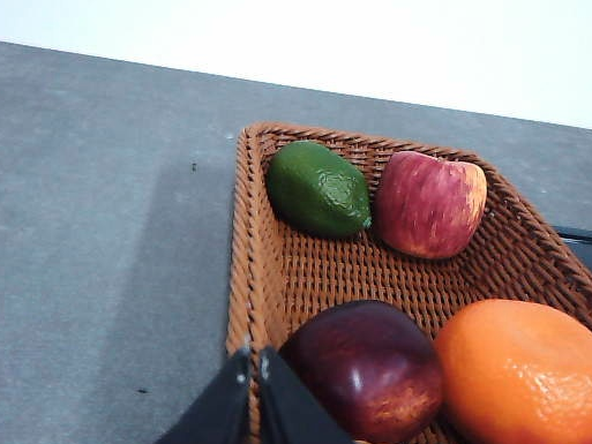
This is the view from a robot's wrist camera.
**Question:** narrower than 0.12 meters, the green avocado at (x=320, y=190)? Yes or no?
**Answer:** Yes.

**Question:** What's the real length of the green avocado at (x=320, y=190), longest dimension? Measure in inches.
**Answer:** I'd guess 3.3 inches.

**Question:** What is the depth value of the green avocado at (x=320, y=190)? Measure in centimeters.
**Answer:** Maybe 34.7 centimeters.

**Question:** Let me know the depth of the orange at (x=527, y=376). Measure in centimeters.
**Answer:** Maybe 20.8 centimeters.

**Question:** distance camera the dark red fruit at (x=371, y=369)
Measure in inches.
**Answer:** Close to 7.8 inches.

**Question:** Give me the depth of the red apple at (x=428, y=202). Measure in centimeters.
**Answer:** I'd estimate 33.2 centimeters.

